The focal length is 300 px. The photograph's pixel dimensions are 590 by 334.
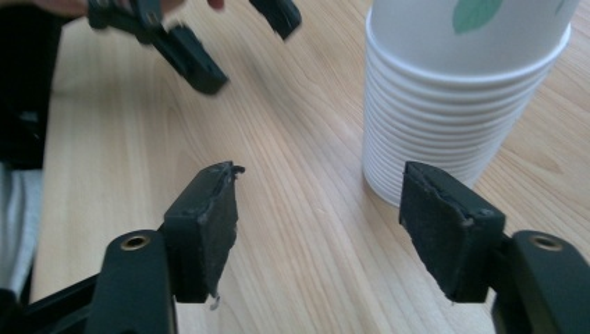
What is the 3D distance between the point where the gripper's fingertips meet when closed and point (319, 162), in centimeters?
11.2

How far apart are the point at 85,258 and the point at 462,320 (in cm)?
24.6

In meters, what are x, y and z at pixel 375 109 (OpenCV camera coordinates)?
(0.037, -0.027, 0.140)

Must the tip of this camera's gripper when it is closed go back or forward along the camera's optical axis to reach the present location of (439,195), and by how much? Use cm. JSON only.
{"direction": "back", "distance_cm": 3.4}

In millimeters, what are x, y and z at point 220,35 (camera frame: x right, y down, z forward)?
(-81, -144, 331)

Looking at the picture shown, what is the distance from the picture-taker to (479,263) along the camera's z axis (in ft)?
0.23

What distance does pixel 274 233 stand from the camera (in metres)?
0.20

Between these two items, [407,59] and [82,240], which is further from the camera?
[82,240]

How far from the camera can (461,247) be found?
0.07 m

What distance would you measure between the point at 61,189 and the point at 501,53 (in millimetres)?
313

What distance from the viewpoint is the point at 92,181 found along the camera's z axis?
0.25 metres

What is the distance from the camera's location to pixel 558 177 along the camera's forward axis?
186 millimetres

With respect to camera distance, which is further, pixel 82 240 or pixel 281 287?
pixel 82 240

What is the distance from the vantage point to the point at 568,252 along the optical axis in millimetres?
61

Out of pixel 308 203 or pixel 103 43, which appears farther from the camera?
pixel 103 43

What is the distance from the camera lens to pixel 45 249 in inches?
8.92

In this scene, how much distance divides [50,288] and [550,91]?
15.07 inches

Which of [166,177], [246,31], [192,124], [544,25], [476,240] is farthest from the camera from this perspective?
[246,31]

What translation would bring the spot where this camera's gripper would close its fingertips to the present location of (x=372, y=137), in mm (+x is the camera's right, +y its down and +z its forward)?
(33, -22, 49)

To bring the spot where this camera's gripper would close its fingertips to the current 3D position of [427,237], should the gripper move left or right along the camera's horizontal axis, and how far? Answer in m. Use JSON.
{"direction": "right", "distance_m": 0.028}

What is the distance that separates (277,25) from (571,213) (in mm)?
220

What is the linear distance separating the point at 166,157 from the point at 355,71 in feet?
0.58

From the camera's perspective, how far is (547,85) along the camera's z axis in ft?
0.73

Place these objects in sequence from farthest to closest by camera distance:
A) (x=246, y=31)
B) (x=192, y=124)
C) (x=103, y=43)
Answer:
1. (x=103, y=43)
2. (x=246, y=31)
3. (x=192, y=124)

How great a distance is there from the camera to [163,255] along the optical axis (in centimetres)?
6.4

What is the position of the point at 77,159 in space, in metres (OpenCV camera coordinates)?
(-0.196, -0.007, 0.271)

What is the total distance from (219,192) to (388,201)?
0.458 feet
